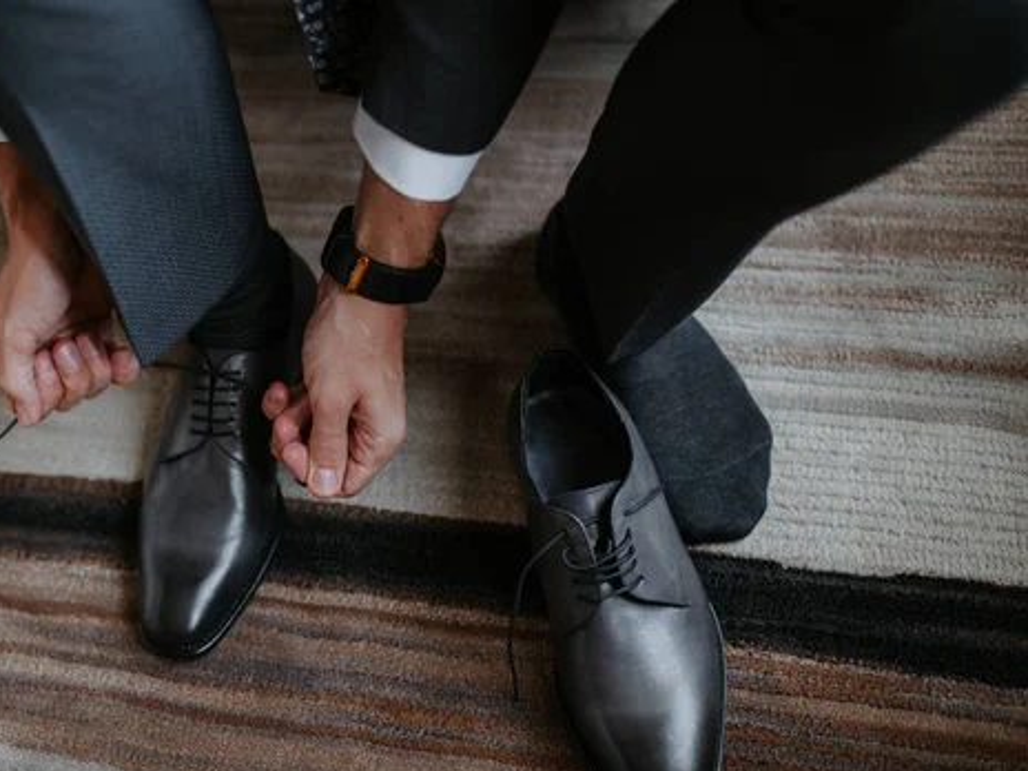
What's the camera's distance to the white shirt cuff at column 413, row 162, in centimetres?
64.5
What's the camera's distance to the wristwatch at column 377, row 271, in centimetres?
68.9
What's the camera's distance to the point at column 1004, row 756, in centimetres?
68.3
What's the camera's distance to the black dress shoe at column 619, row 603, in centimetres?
68.9
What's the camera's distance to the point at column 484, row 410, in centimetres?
82.4
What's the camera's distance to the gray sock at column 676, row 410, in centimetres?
76.1
